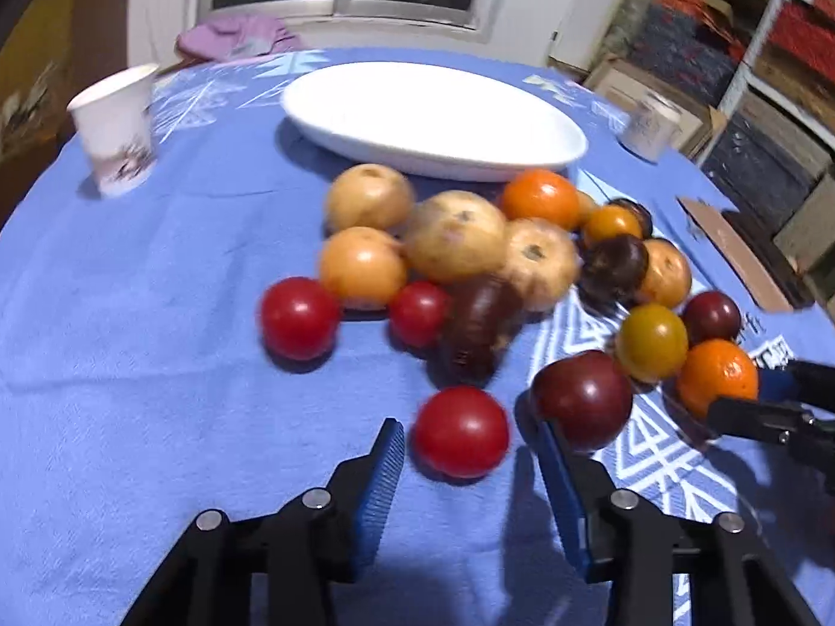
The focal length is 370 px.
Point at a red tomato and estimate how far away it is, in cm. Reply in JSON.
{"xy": [461, 431], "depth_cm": 10.9}
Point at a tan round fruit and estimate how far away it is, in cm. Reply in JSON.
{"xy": [361, 262], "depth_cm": 13.9}
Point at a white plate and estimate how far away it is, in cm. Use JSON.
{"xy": [434, 122], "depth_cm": 29.1}
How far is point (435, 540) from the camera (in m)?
0.106
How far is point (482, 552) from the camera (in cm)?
10.7
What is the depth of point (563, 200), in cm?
18.5
